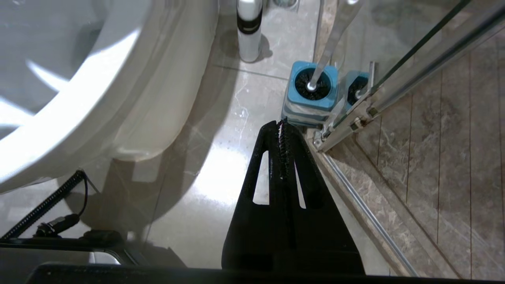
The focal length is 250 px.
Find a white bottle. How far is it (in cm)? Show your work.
Position in the image: (249, 31)
Opposite edges: (237, 31), (260, 31)
Apparent size = 260 - 237 = 23 px
True size ≈ 5.1 cm
Distance = focal length × true size / apparent size = 250 × 5.1 / 23 = 55.4 cm
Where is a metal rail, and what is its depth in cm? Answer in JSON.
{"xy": [395, 82], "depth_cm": 28.2}
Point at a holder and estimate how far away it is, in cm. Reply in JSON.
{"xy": [312, 88], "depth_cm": 50.4}
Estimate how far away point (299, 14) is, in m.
0.73
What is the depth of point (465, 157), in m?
0.59
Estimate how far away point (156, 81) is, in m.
0.40
